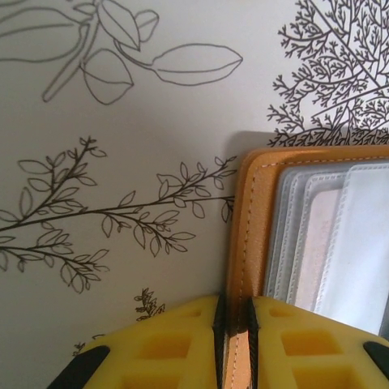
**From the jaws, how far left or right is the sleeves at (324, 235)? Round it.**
Right: 1 inch

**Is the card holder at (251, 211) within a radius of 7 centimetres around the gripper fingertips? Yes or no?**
Yes

